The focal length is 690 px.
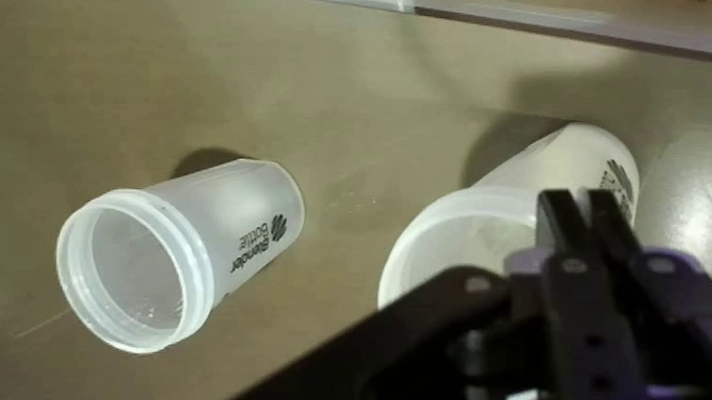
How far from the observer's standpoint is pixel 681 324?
0.099 m

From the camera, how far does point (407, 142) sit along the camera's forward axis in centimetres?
44.2

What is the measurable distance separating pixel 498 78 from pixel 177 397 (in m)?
0.393

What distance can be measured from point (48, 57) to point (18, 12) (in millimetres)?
39

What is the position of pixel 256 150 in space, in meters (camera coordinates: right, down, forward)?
(-0.068, -0.034, 0.495)

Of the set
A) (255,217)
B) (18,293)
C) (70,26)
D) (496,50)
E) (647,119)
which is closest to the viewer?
(647,119)

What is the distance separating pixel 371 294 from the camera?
1.614ft

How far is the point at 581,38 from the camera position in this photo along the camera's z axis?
1.237ft

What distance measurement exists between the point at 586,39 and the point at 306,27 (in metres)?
0.178

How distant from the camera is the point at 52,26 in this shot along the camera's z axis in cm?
54.2

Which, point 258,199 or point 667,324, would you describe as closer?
point 667,324

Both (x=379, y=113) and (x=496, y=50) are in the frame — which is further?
(x=379, y=113)

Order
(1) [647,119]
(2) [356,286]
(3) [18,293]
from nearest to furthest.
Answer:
(1) [647,119]
(2) [356,286]
(3) [18,293]

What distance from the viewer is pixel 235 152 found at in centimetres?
50.4

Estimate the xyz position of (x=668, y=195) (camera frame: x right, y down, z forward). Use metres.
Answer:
(0.180, -0.002, 0.379)

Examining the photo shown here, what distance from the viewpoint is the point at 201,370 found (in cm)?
59.2

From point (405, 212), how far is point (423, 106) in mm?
73

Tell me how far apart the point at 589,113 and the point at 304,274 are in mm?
235

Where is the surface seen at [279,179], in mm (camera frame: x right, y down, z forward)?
(-50, -14, 477)

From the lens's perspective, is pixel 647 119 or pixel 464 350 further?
pixel 647 119

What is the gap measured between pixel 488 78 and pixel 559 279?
0.987 ft

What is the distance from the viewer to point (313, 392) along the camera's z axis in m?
0.097

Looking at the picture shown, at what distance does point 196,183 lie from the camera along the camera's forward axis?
1.399 feet
